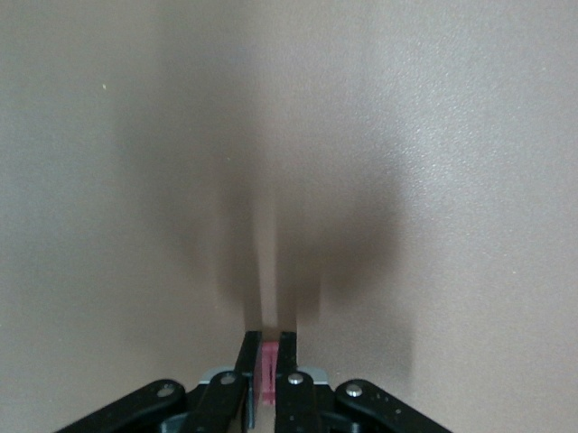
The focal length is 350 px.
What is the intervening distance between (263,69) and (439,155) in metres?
0.080

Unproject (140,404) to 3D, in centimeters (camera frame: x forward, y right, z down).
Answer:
(10.3, -4.5, 5.5)

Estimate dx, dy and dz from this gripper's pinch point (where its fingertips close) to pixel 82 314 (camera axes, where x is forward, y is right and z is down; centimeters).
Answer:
(0.9, -9.4, -1.5)

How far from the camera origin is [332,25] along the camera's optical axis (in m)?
0.139

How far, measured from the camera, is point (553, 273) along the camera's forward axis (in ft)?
0.445

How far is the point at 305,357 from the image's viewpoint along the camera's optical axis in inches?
6.15

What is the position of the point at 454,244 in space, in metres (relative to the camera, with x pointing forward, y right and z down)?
(0.141, 0.066, 0.010)

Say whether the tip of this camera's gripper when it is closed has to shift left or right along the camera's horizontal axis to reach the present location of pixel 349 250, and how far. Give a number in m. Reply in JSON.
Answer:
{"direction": "right", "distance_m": 0.034}

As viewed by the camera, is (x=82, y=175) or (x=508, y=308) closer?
(x=508, y=308)

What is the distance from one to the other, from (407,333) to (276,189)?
3.25 inches

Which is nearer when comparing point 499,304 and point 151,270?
point 499,304

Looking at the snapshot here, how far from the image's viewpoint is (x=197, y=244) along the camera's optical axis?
15.9cm

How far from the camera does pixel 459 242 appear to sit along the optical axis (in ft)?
0.459

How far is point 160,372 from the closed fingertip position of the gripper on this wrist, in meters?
0.055

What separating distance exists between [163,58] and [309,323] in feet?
0.434

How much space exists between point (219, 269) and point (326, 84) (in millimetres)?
92

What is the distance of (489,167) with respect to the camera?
13.5cm

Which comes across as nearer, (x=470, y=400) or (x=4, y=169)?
(x=470, y=400)

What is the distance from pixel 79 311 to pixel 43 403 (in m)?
0.058

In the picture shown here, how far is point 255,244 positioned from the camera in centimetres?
15.4

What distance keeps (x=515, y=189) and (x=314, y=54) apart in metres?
0.095

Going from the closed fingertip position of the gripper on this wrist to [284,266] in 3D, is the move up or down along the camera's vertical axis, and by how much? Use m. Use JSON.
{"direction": "up", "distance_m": 0.042}

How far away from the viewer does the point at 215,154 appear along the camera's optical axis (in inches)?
6.00

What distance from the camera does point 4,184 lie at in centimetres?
17.2

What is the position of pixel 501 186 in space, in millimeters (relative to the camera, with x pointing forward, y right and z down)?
(135, 82, -13)
